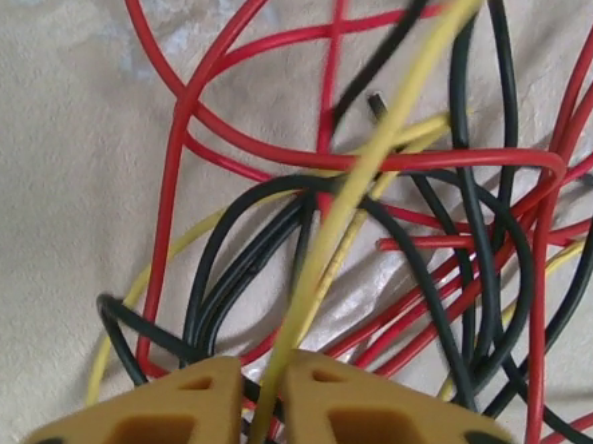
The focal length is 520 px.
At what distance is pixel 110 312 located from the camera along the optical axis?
110 millimetres

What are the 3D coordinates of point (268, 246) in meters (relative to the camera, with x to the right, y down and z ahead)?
(-0.008, 0.006, 0.138)

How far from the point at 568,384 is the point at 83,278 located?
0.500 ft

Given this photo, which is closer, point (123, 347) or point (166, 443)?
point (166, 443)

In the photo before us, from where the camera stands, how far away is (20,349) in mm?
133

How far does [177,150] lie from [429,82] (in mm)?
71

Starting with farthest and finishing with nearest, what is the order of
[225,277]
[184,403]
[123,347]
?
[225,277], [123,347], [184,403]

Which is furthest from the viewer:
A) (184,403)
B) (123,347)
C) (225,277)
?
(225,277)

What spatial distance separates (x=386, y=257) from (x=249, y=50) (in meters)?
0.07

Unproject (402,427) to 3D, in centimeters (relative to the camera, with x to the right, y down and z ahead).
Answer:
(1.4, 2.7, 7.1)

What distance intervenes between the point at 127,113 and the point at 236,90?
0.03 meters

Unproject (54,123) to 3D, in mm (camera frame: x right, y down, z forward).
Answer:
(-60, -24, 124)

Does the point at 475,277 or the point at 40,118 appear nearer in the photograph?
the point at 40,118

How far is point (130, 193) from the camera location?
13.1cm

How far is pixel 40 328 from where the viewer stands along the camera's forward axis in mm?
133

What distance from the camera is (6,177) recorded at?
123mm

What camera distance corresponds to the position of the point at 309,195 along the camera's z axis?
134mm

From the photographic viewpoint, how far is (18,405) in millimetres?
136

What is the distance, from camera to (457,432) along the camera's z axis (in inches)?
2.64

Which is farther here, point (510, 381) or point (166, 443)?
point (510, 381)

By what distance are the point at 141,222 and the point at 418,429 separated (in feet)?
0.29

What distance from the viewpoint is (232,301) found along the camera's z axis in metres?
0.14

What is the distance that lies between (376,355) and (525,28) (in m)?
0.10
